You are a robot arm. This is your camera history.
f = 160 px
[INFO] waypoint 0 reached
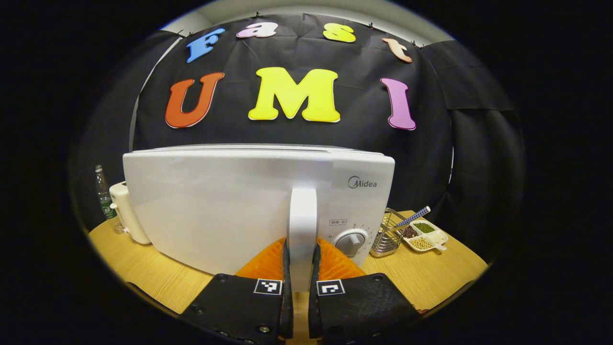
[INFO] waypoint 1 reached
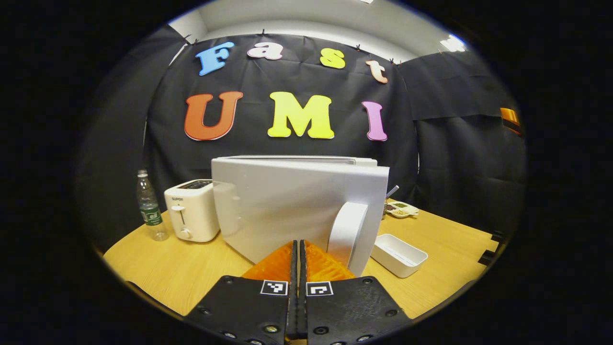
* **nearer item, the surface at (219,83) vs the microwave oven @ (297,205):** microwave oven @ (297,205)
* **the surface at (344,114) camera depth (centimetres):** 79.3
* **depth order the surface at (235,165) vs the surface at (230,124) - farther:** surface at (230,124)
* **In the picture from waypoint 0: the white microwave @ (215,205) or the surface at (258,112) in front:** white microwave @ (215,205)
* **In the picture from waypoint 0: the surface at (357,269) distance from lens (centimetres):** 8.1
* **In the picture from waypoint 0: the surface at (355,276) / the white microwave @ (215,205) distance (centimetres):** 14.1
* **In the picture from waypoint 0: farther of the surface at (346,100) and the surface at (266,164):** surface at (346,100)
